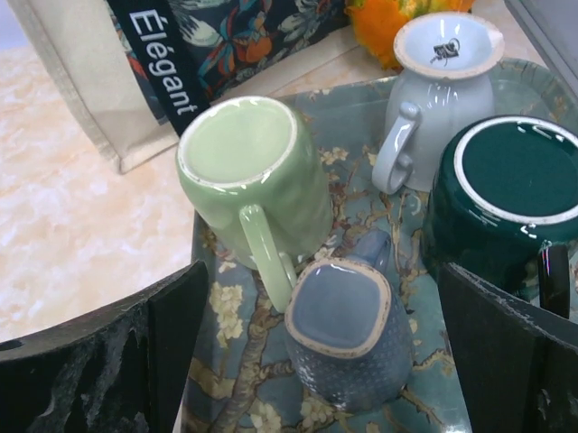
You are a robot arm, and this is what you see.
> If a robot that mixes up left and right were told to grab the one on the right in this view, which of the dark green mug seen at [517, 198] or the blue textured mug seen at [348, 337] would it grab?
the blue textured mug
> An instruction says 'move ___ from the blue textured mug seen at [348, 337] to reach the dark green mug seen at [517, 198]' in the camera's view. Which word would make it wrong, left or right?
left
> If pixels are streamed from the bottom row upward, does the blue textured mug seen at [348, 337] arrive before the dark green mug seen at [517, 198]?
yes
